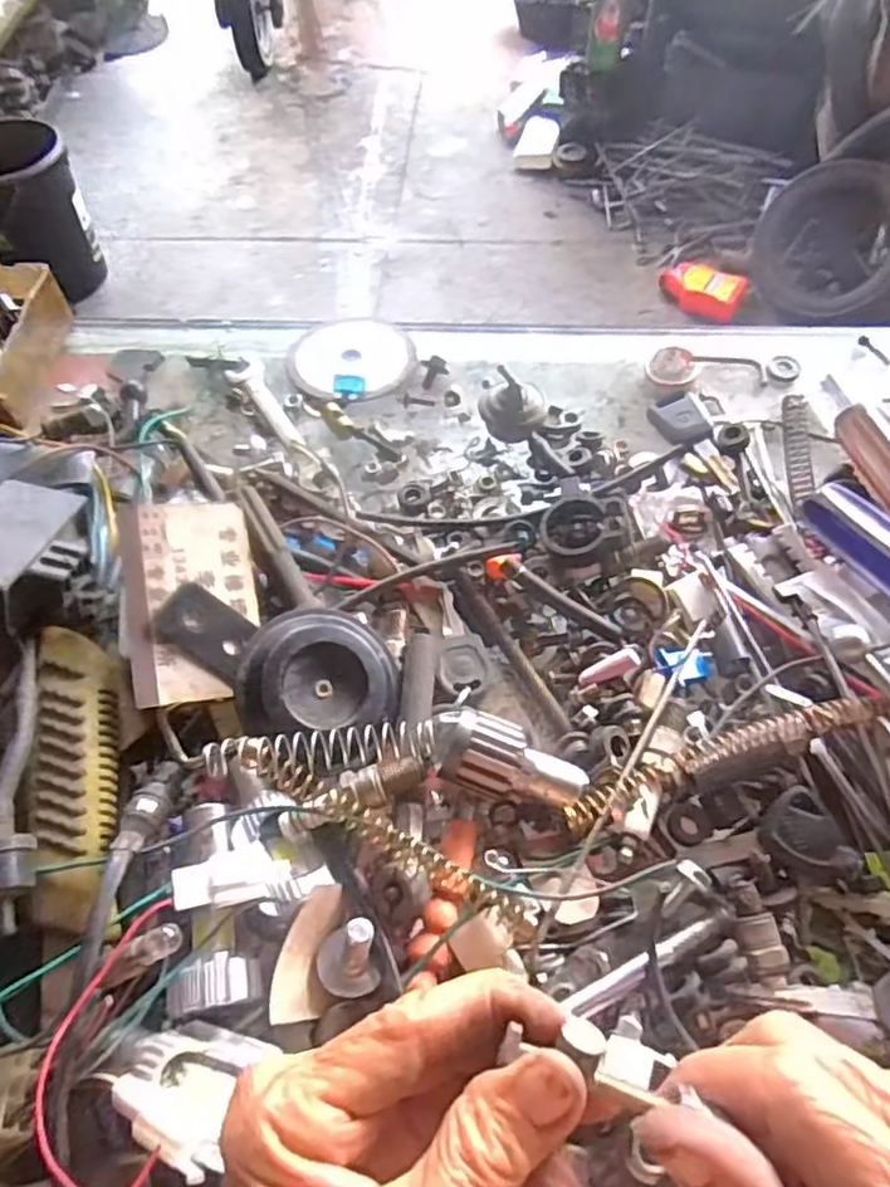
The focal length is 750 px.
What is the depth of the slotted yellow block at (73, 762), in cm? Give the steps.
Edge pixels: (79, 633), (65, 933)
Physical size ≈ 11.8 cm
Size in pixels = √((79 − 65)² + (933 − 633)²) = 300 px
Distance from the camera = focal length × physical size / size in pixels = 750 × 11.8 / 300 = 29.5 cm
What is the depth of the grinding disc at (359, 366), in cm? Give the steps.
Edge pixels: (287, 367), (416, 354)
Physical size ≈ 7.8 cm
Size in pixels = √((416 − 287)² + (367 − 354)²) = 130 px
Distance from the camera = focal length × physical size / size in pixels = 750 × 7.8 / 130 = 45.0 cm
